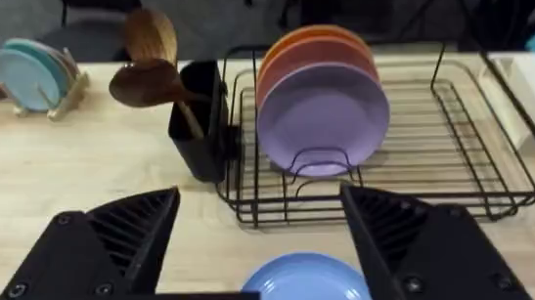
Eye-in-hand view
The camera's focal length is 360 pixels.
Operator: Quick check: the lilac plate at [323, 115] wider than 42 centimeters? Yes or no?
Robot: No.
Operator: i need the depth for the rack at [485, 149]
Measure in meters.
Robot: Close to 0.535 meters.
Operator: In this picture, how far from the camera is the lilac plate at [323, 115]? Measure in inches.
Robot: Estimated at 19.4 inches.
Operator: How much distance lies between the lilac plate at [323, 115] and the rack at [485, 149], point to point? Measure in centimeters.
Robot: It's about 25.9 centimeters.
